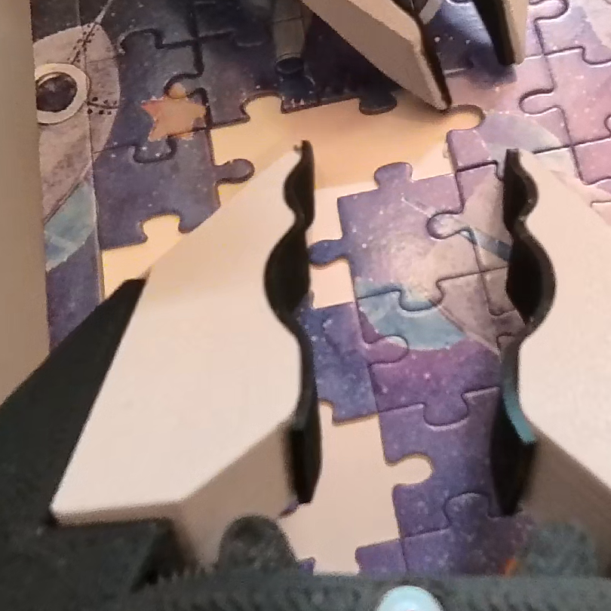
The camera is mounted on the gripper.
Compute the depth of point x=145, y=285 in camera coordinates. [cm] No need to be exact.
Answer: 10 centimetres
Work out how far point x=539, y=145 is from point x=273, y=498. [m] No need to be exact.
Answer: 0.11 metres
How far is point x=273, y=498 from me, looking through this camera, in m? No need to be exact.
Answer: 0.08 metres
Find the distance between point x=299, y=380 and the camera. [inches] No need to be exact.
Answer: 3 inches
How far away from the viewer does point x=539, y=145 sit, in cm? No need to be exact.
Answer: 15 centimetres
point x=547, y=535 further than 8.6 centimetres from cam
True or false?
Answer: false
